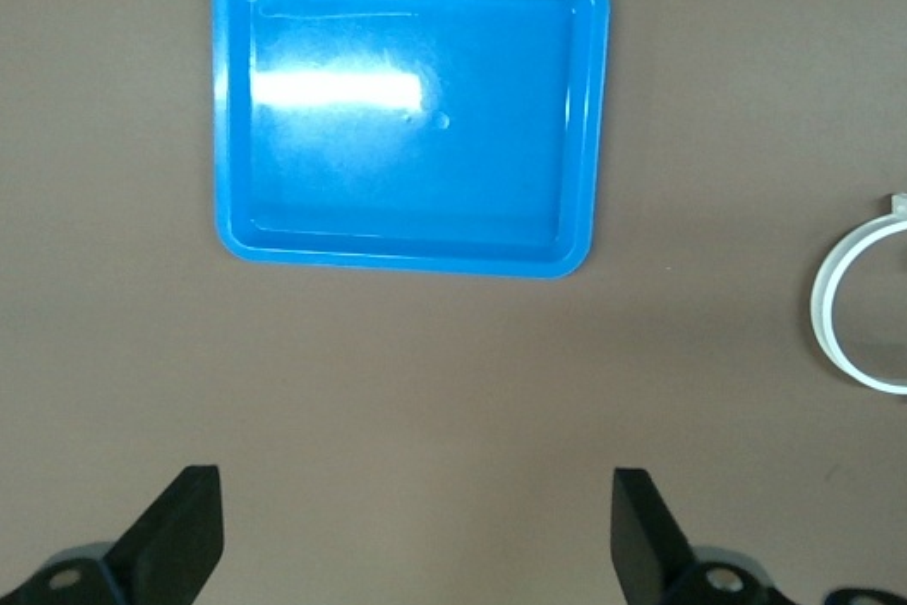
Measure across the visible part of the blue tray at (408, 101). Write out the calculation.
Physical span ≈ 33.3 cm
Edge pixels: (215, 103), (599, 122)
Span in the image = √((599 - 215)² + (122 - 103)²) = 384 px
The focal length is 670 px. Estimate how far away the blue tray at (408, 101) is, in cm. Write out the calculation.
Depth = focal length · physical span / span in the image = 670 · 33.3 / 384 = 58.1 cm
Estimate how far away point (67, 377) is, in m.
0.658
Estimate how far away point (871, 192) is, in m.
0.587
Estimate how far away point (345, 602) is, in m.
0.687
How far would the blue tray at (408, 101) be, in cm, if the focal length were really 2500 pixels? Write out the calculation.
Depth = focal length · physical span / span in the image = 2500 · 33.3 / 384 = 216.8 cm
